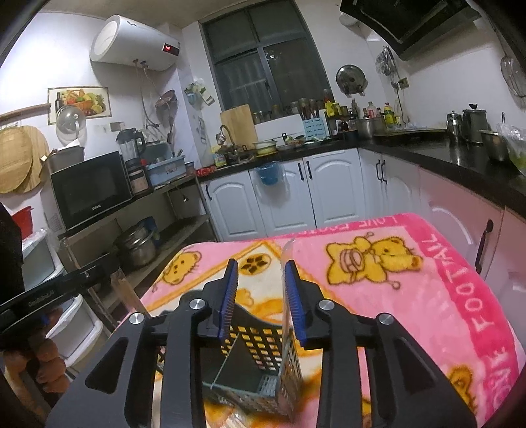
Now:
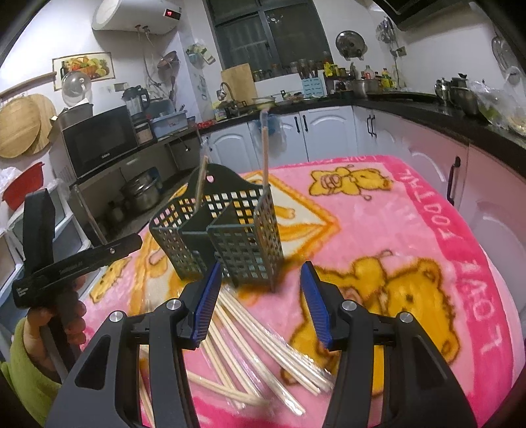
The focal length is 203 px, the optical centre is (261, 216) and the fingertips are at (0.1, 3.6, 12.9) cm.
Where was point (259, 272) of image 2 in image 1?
[276, 411]
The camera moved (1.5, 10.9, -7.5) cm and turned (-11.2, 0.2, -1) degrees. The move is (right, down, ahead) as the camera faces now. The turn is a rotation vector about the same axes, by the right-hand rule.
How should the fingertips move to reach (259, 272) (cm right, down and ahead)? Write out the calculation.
Same point in image 1: (276, 411)
Lens distortion: too large to triangulate
Depth by eye ~ 25.4 cm
Right of the camera ~ -0.2 cm
Down from the camera ~ 7.3 cm
Offset = (right, down, depth) - fingertips = (-0.2, 7.3, 25.4) - (0.1, 3.6, 12.9) = (-0.3, 3.7, 12.5) cm
If I closed now, would that point be between the fingertips? no
